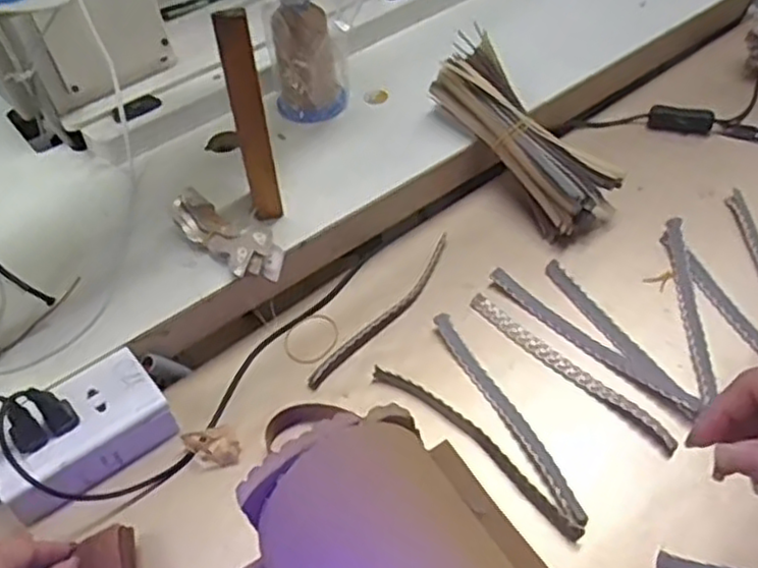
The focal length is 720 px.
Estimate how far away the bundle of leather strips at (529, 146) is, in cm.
65.6
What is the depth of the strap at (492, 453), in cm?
50.1
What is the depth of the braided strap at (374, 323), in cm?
58.9
